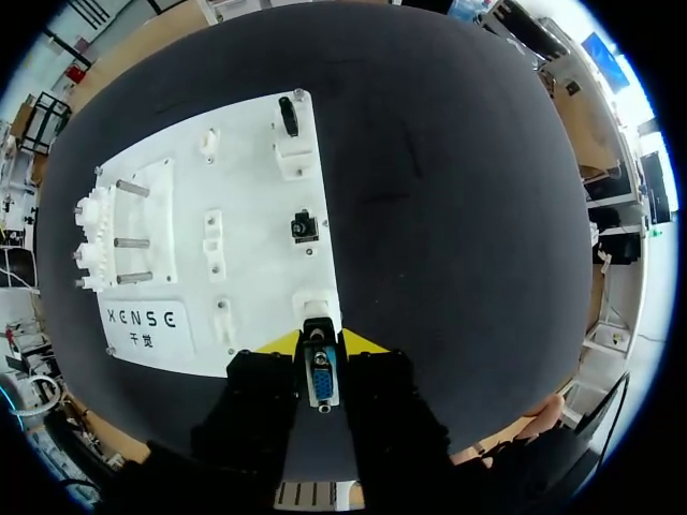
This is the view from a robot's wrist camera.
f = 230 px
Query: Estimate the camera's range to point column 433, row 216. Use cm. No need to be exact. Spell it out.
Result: eighteen centimetres
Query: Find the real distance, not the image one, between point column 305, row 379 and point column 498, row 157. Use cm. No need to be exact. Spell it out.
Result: twenty-seven centimetres
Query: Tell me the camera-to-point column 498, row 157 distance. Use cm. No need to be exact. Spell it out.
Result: nineteen centimetres
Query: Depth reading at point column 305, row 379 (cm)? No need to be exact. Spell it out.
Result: ten centimetres
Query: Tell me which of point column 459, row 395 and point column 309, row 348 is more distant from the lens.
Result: point column 459, row 395
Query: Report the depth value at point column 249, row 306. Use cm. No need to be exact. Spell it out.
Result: seventeen centimetres
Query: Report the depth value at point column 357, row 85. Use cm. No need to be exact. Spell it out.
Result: eighteen centimetres
